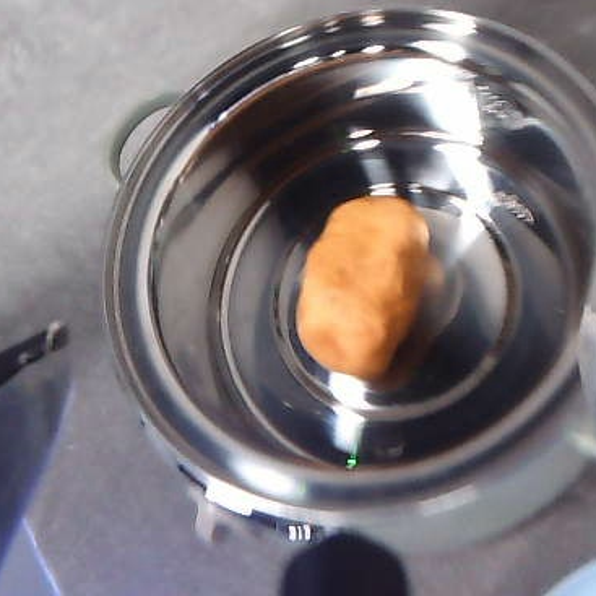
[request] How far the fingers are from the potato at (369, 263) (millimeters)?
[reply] 212
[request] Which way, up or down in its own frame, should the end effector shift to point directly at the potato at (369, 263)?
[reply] down
